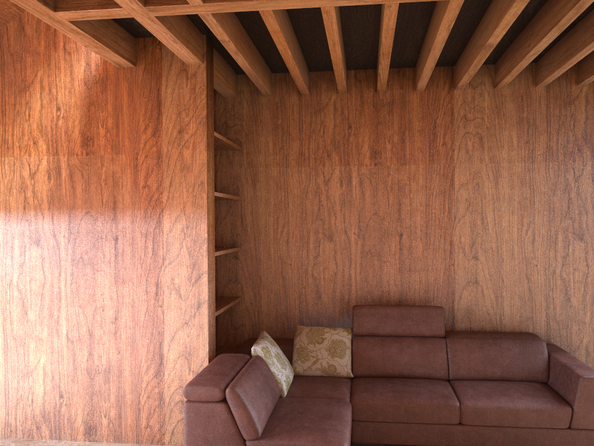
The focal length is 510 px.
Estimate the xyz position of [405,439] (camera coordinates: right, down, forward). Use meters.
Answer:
(0.58, 1.24, 3.00)

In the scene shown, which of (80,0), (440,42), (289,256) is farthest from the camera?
(289,256)

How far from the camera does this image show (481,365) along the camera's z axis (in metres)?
3.36

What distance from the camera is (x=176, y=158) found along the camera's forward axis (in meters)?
3.09

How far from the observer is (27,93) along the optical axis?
320cm

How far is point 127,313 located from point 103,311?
0.16 meters

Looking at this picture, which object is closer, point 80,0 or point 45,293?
point 80,0

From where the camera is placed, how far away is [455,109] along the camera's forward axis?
3719mm

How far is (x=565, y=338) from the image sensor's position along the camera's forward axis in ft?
12.0

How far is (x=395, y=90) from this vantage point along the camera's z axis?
3767mm

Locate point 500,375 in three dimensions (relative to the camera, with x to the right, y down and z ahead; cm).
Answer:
(126, 96, 332)

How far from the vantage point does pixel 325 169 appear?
383 cm

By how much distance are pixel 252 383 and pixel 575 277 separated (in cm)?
243

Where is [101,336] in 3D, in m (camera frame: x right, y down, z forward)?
(-1.25, 0.68, 3.16)

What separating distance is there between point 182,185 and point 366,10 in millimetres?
1437

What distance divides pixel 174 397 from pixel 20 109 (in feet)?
6.63

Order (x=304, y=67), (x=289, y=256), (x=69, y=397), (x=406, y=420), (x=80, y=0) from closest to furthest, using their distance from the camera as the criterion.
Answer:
(x=80, y=0)
(x=406, y=420)
(x=69, y=397)
(x=304, y=67)
(x=289, y=256)

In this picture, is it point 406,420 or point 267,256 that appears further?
point 267,256

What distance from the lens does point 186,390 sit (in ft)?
8.24

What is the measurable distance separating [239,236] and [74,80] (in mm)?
1531

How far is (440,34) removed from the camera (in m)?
2.61

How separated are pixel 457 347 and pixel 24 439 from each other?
2.83 m

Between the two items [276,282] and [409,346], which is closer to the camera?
[409,346]
